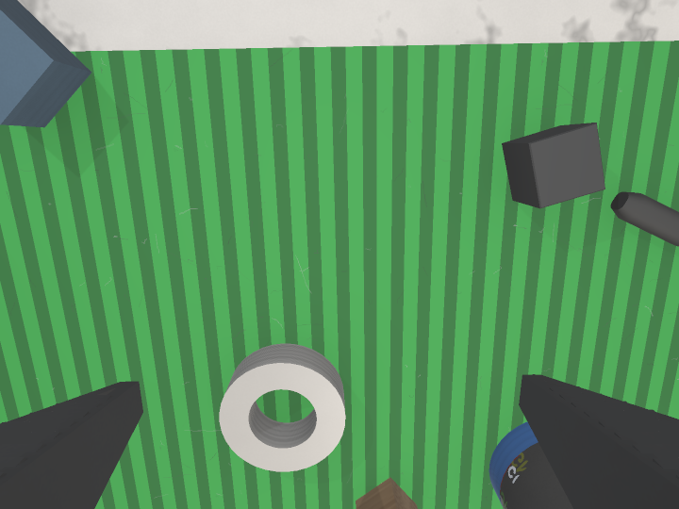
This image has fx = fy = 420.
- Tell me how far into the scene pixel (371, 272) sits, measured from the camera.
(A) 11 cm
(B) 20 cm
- B
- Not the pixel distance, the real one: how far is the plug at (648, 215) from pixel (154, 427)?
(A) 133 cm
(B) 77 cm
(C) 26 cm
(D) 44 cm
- C
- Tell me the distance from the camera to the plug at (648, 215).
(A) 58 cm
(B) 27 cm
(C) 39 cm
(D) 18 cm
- D
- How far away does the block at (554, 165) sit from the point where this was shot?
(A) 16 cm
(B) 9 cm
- A
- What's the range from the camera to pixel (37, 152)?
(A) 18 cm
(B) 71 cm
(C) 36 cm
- A
